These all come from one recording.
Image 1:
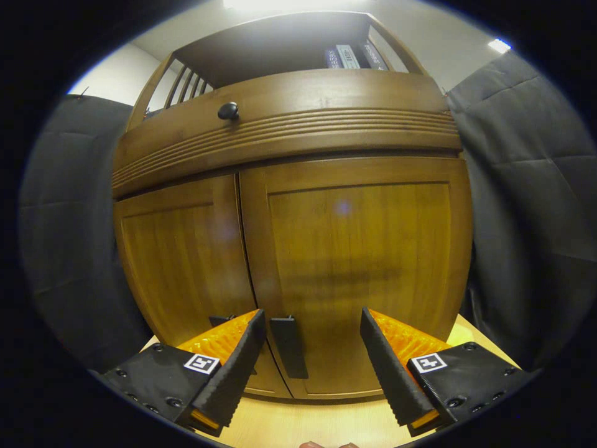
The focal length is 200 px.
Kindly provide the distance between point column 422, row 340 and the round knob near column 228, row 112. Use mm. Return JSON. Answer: {"answer_mm": 295}
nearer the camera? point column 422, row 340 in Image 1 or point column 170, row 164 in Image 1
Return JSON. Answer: {"answer": "point column 422, row 340 in Image 1"}
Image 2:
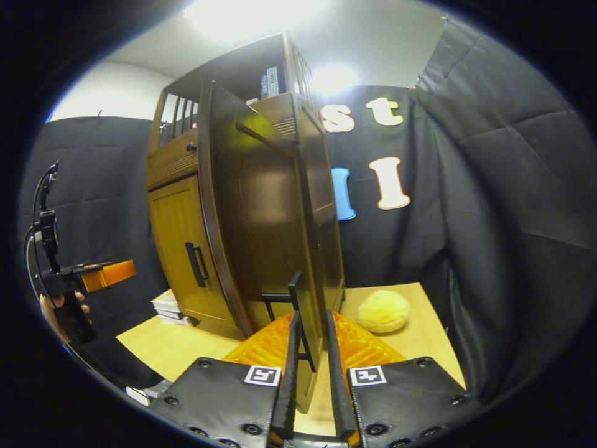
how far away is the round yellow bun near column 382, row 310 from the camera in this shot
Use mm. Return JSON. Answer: {"answer_mm": 486}
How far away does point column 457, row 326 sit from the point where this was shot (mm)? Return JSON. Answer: {"answer_mm": 601}
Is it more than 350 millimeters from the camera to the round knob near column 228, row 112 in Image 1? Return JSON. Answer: {"answer": false}
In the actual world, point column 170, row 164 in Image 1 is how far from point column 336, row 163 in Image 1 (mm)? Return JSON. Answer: {"answer_mm": 217}
